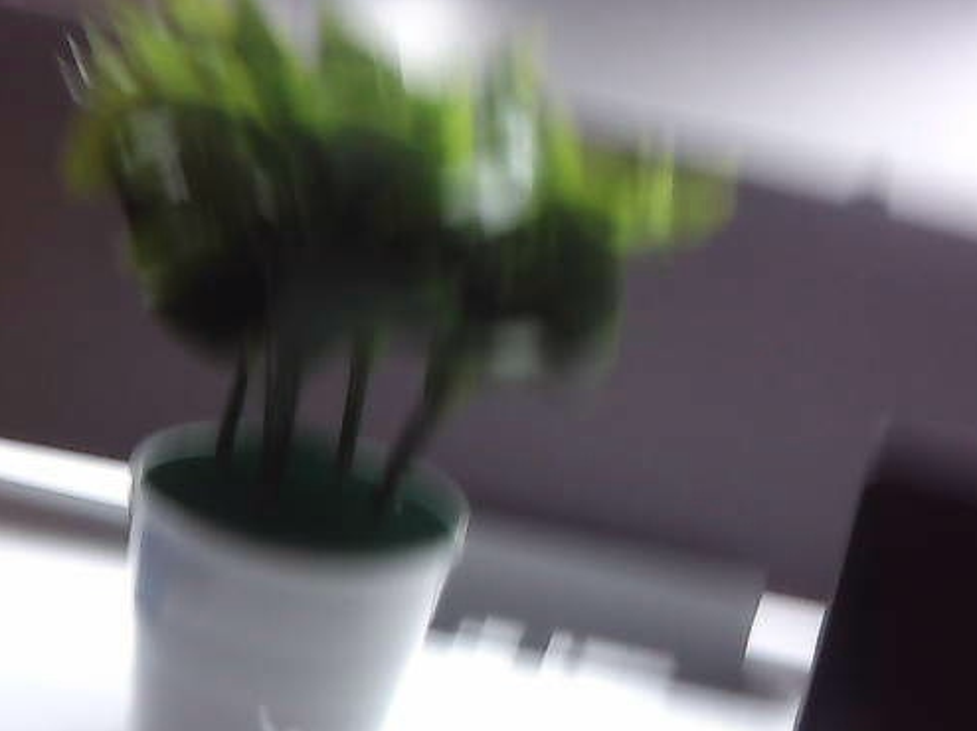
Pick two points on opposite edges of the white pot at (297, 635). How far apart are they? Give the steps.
Physical size ≈ 12.1 cm
Opposite edges: (136, 607), (403, 663)
Apparent size = √((403 − 136)² + (663 − 607)²) = 273 px
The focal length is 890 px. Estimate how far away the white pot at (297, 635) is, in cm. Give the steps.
Depth = focal length × physical size ÷ apparent size = 890 × 12.1 ÷ 273 = 39.4 cm
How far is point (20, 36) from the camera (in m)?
0.642
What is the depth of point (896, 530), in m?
0.281
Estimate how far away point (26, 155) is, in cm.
66.3
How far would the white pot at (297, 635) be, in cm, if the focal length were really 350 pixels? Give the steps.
Depth = focal length × physical size ÷ apparent size = 350 × 12.1 ÷ 273 = 15.5 cm
